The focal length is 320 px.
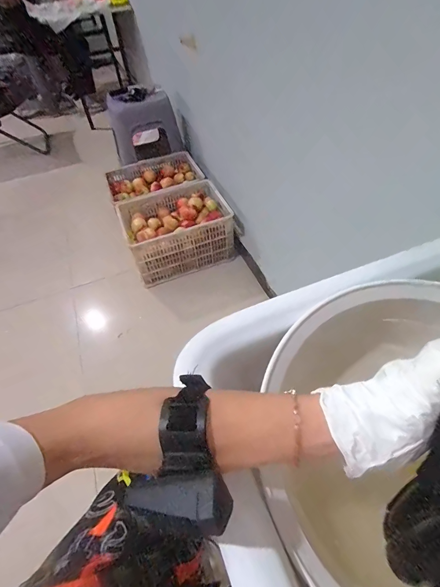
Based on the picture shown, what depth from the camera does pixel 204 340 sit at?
1.166 ft

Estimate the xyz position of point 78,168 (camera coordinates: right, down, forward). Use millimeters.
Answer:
(-947, -832, 2145)

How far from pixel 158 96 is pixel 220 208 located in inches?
26.37

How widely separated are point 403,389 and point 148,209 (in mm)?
1485

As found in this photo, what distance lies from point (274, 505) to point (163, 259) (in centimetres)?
121.8

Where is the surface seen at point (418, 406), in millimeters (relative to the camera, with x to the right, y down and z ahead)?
(126, 72, 204)

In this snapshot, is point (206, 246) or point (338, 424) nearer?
point (338, 424)

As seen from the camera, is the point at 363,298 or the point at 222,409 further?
the point at 363,298

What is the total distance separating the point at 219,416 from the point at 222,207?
1380 mm

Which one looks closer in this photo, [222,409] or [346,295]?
[222,409]

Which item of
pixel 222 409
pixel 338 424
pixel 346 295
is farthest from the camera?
pixel 346 295

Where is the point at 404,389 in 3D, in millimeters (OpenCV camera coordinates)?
(121, 63, 210)

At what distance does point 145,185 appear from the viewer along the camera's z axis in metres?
1.69

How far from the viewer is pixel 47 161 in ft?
7.40

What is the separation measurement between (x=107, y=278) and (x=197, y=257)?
46.0 cm

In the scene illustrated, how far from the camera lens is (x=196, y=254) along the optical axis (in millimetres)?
1476

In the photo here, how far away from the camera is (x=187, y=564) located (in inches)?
17.15

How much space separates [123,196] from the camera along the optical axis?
5.178 ft

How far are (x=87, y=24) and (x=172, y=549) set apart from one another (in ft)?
9.50

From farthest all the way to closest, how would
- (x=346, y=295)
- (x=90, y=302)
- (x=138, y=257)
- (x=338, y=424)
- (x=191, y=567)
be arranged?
1. (x=90, y=302)
2. (x=138, y=257)
3. (x=191, y=567)
4. (x=346, y=295)
5. (x=338, y=424)

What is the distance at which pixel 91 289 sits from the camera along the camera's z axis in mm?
1556

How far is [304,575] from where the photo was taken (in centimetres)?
25.6

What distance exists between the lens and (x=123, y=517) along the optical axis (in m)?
0.45
